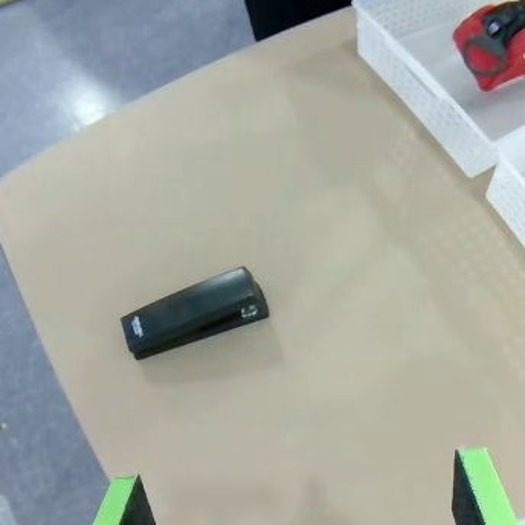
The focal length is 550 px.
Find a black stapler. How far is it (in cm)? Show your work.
Pixel: (228, 302)
Edges: (126, 335), (260, 290)
Span in the image = √((260 - 126)² + (335 - 290)²) = 141 px
Actual span ≈ 11.4 cm
Depth = focal length · actual span / span in the image = 550 · 11.4 / 141 = 44.5 cm
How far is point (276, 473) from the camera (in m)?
0.432
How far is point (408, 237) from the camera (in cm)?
48.9
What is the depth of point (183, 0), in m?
1.823
